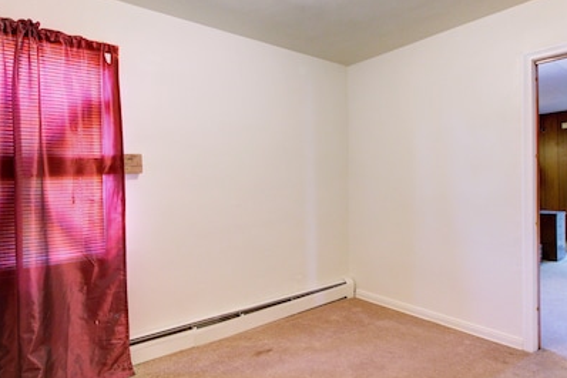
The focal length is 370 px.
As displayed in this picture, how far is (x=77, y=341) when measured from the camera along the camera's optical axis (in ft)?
7.00

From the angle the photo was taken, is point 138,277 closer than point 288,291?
Yes

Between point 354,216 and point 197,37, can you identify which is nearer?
point 197,37

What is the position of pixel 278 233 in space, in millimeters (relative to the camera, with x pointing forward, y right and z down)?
(3317, -41, 393)

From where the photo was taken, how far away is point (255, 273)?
3.16 metres

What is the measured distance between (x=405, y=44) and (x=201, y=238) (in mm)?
2405

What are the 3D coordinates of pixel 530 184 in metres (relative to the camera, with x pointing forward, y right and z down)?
(2.53, 1.70, -0.03)

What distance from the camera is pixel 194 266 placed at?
2.80 metres

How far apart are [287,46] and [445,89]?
139 cm

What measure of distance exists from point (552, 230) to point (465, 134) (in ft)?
12.4

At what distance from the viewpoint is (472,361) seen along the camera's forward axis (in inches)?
96.0

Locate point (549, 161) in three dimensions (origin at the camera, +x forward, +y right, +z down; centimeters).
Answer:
(658, 477, -49)

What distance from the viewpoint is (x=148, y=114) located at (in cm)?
257

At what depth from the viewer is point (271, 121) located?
10.7 feet

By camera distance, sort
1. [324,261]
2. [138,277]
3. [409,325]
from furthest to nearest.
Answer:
[324,261] > [409,325] > [138,277]

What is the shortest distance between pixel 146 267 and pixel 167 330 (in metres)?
0.47

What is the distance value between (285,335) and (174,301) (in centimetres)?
89

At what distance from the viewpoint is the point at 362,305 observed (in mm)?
3559

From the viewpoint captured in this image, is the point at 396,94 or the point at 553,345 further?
the point at 396,94

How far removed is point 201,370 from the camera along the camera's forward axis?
239 cm

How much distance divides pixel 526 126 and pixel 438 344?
166 centimetres

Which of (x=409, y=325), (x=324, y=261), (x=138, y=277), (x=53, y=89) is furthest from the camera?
(x=324, y=261)

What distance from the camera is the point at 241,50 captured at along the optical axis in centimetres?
306
